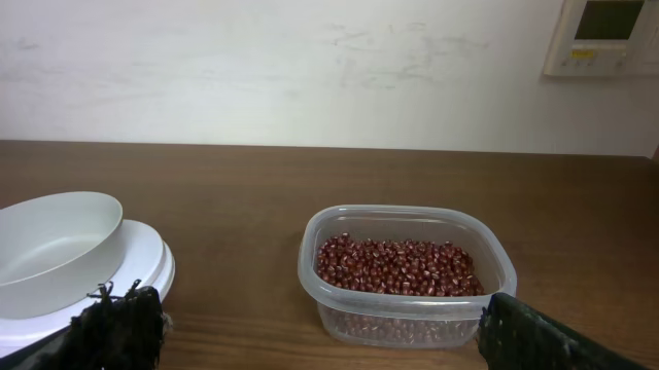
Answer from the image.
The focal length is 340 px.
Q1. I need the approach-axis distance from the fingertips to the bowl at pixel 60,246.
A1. 0.182 meters

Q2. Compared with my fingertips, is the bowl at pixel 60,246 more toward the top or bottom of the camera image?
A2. Top

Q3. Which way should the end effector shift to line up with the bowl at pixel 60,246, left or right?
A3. Left

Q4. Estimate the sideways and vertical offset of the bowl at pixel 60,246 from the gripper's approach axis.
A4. 0.248 meters left; 0.108 meters down

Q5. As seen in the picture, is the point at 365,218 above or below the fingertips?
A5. Above

